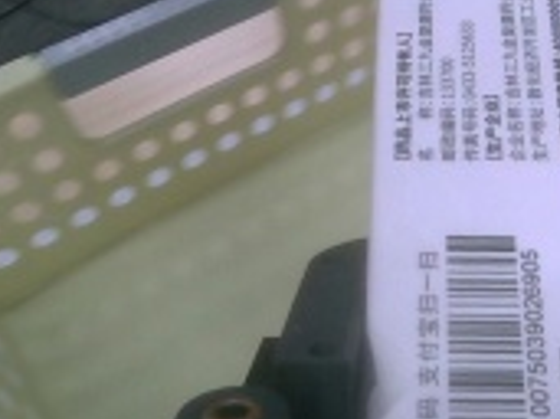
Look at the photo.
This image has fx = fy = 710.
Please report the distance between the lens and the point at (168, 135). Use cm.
26.8 cm

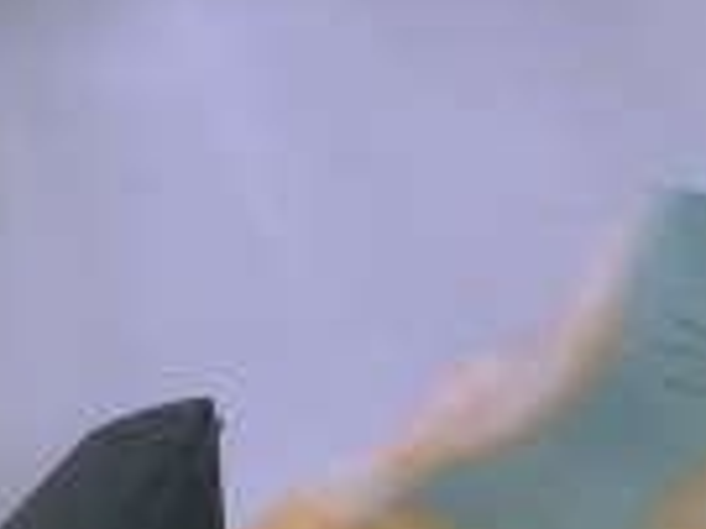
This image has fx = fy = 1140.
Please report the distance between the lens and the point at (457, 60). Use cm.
19.9 cm

